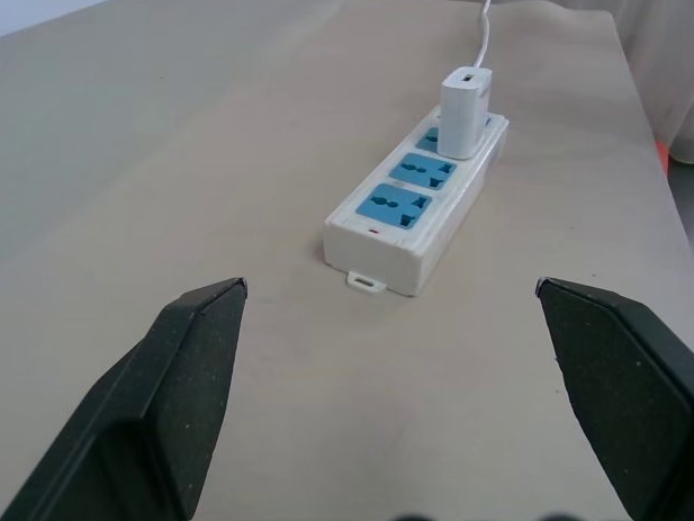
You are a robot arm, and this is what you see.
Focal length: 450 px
Is the spot at pixel (x=624, y=499) or is the spot at pixel (x=497, y=218) the farther one from the camera? Answer: The spot at pixel (x=497, y=218).
Depth of the charger at (x=463, y=98) from the viewer? No need to be exact. Answer: Approx. 251 millimeters.
The spot at pixel (x=145, y=464) — depth? No need to be exact. Answer: Approx. 61 millimeters.
Measure the spot at pixel (x=145, y=464) to the charger at (x=463, y=98), straight line. No need to be exact. Answer: Approx. 244 millimeters.
Find the distance between the spot at pixel (x=402, y=176) and the camera. No need to be exact. Answer: Approx. 263 millimeters.
In terms of distance to the camera, which is greater: the spot at pixel (x=218, y=308) or the spot at pixel (x=368, y=116)? Answer: The spot at pixel (x=368, y=116).
Say the depth of the spot at pixel (x=111, y=223). No need to be exact. Answer: Approx. 293 millimeters.
